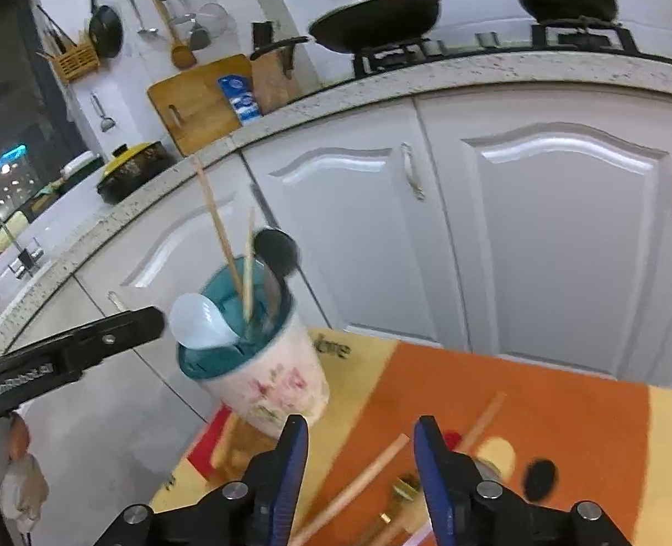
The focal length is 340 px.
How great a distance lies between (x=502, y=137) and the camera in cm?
43.8

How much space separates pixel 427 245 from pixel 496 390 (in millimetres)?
425

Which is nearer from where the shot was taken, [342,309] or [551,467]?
[551,467]

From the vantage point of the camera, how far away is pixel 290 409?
278 millimetres

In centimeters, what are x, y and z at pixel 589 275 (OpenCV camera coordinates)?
(42.8, -1.8, 46.6)

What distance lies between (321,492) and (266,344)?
13.3 cm

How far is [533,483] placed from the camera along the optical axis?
17.9 cm

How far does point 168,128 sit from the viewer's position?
0.875 m

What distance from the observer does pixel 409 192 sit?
0.599 metres

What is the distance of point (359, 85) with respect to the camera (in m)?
0.489

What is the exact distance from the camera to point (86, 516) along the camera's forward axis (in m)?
0.447

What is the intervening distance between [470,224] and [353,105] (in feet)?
0.940

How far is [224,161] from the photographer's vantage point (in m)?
0.740

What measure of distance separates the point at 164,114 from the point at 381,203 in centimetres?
73.0

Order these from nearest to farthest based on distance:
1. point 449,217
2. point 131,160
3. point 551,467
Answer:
point 551,467 < point 449,217 < point 131,160

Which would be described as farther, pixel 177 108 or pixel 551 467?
pixel 177 108

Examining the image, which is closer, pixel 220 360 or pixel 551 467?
pixel 551 467

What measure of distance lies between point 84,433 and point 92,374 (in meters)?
0.125

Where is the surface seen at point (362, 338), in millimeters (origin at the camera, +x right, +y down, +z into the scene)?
(30, 73, 378)

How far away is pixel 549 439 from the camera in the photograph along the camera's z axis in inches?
7.93

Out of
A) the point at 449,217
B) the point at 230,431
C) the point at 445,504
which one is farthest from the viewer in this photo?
the point at 449,217

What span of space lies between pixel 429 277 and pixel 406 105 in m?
0.360

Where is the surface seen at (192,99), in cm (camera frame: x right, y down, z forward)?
(-44.8, -56.8, 90.9)
